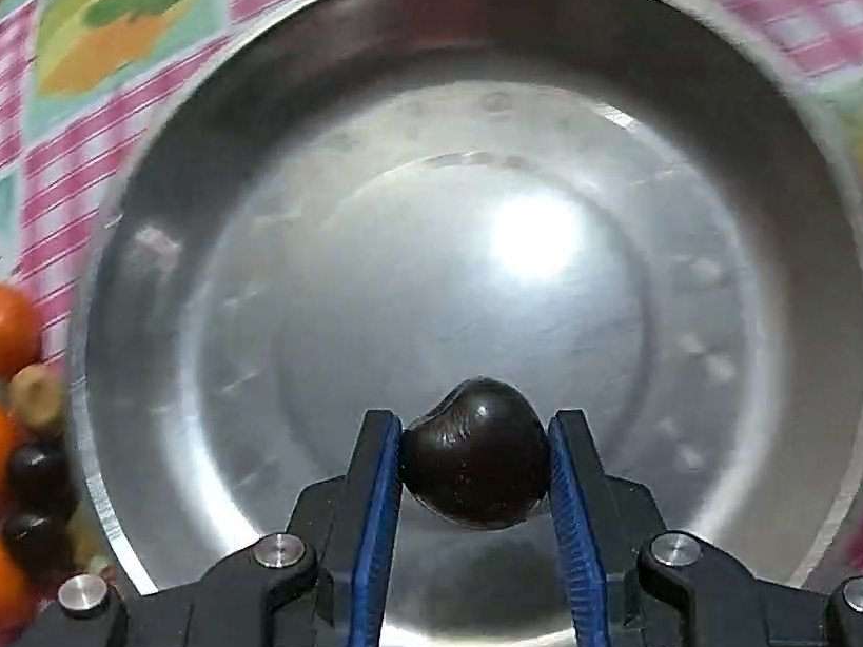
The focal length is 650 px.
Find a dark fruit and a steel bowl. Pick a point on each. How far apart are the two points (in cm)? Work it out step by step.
Dark fruit: at (473, 454), depth: about 10.8 cm
Steel bowl: at (218, 215), depth: about 21.0 cm
Gap across the image: about 10.0 cm
Depth gap = 21.0 - 10.8 = 10.2 cm
Distance = sqrt(gap across the image^2 + depth gap^2) = sqrt(10.0^2 + 10.2^2) = 14.3 cm
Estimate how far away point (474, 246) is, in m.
0.196
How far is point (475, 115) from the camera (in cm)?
21.0
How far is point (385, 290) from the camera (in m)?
0.197
